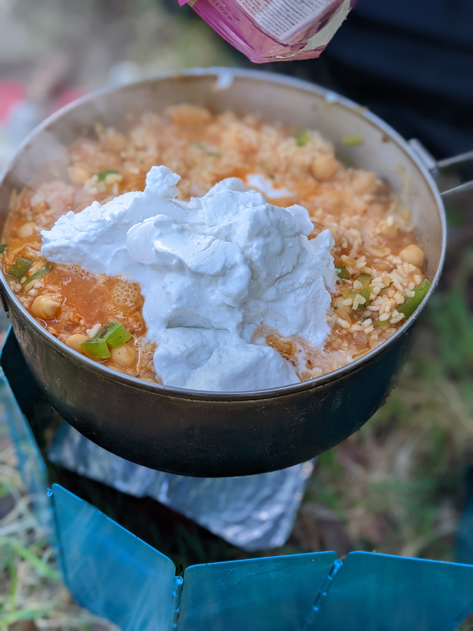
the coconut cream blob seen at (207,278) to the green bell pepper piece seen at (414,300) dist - 9.1 centimetres
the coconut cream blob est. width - 11.5 centimetres
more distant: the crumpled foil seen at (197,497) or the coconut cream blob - The crumpled foil
